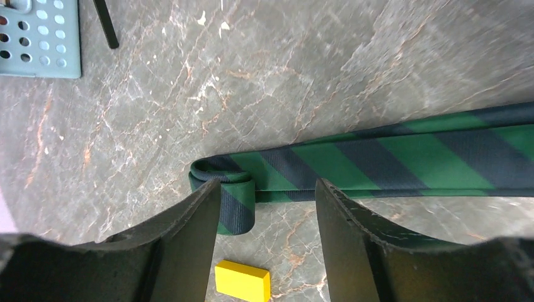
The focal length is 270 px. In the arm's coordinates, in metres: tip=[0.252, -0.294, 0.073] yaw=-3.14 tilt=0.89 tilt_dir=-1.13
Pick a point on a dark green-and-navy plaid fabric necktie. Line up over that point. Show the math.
Dark green-and-navy plaid fabric necktie: pixel (456, 154)
Going straight down, the gripper lands at: (301, 170)
Gap right in the picture ~ 0.092 m
Gap up in the picture ~ 0.016 m
Picture right, in the arm's axes = (cos(yaw), sin(yaw)) = (cos(-3.14), sin(-3.14)) = (-1.000, -0.002)
Picture up, in the arm's axes = (-sin(yaw), cos(yaw)) = (0.002, -1.000)
Move = gap right * picture right + gap up * picture up = 0.092 * (-1.000, -0.002) + 0.016 * (0.002, -1.000) = (-0.092, -0.016) m
Goal = tip + move = (0.252, -0.294) + (-0.092, -0.016) = (0.160, -0.310) m
Distance to move = sqrt((-0.092)**2 + (-0.016)**2) = 0.093 m
Already lined up (within 0.02 m)? 0.093 >= 0.02, so no
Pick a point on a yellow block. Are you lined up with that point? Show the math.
Yellow block: pixel (242, 280)
Going straight down, the gripper lands at: (301, 170)
Gap right in the picture ~ -0.054 m
Gap up in the picture ~ -0.100 m
Picture right, in the arm's axes = (cos(yaw), sin(yaw)) = (cos(-3.14), sin(-3.14)) = (-1.000, -0.002)
Picture up, in the arm's axes = (-sin(yaw), cos(yaw)) = (0.002, -1.000)
Move = gap right * picture right + gap up * picture up = -0.054 * (-1.000, -0.002) + (-0.100) * (0.002, -1.000) = (0.054, 0.100) m
Goal = tip + move = (0.252, -0.294) + (0.054, 0.100) = (0.306, -0.194) m
Distance to move = sqrt(0.054**2 + 0.100**2) = 0.114 m
Lined up (within 0.02 m)? 0.114 >= 0.02, so no
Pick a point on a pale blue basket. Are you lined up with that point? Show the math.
Pale blue basket: pixel (39, 27)
Going straight down, the gripper lands at: (301, 170)
Gap right in the picture ~ -0.266 m
Gap up in the picture ~ 0.131 m
Picture right, in the arm's axes = (cos(yaw), sin(yaw)) = (cos(-3.14), sin(-3.14)) = (-1.000, -0.002)
Picture up, in the arm's axes = (-sin(yaw), cos(yaw)) = (0.002, -1.000)
Move = gap right * picture right + gap up * picture up = -0.266 * (-1.000, -0.002) + 0.131 * (0.002, -1.000) = (0.266, -0.130) m
Goal = tip + move = (0.252, -0.294) + (0.266, -0.130) = (0.518, -0.424) m
Distance to move = sqrt(0.266**2 + (-0.130)**2) = 0.296 m
Lined up (within 0.02 m)? 0.296 >= 0.02, so no
